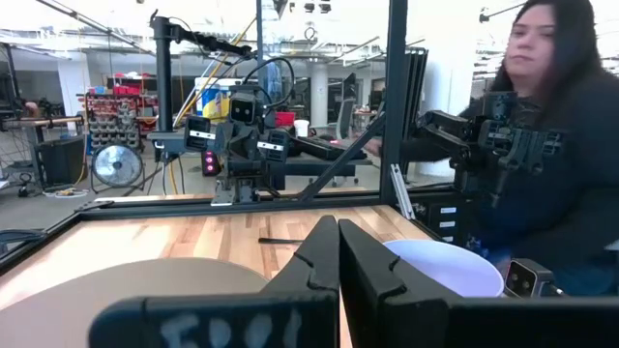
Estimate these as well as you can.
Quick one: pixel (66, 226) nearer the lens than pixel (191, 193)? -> yes
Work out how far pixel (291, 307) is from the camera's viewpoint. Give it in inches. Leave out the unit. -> 1.4
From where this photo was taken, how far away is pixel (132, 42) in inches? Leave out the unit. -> 138.3
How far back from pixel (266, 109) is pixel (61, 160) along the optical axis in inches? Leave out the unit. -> 99.4
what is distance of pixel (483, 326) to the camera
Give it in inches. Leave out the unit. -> 1.4
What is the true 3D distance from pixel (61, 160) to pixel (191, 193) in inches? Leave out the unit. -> 131.7
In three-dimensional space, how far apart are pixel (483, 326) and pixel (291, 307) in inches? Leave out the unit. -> 0.9
